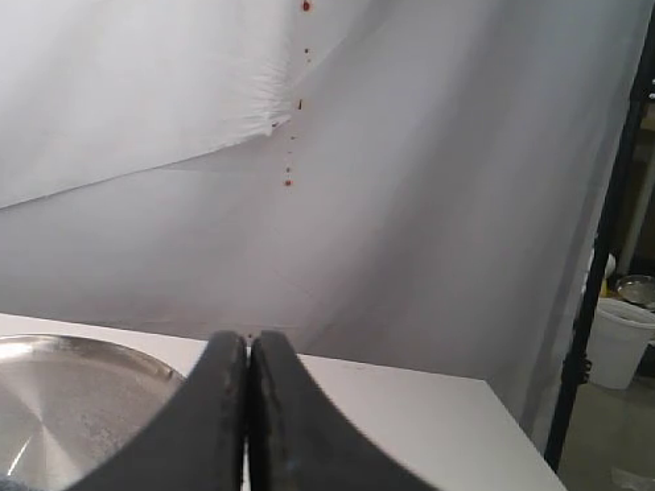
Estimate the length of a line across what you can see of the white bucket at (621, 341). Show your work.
Real size ≈ 34.3 cm
Opposite edges: (608, 387), (632, 304)
Apparent size = √((632 - 608)² + (387 - 304)²) = 86 px
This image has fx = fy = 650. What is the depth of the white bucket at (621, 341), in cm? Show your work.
Distance from the camera = focal length · real size / apparent size = 650 · 34.3 / 86 = 259.2 cm
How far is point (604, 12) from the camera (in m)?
0.928
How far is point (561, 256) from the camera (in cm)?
105.0
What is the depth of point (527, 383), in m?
1.118
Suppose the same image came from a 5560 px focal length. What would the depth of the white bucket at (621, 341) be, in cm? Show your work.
Distance from the camera = focal length · real size / apparent size = 5560 · 34.3 / 86 = 2217.5 cm
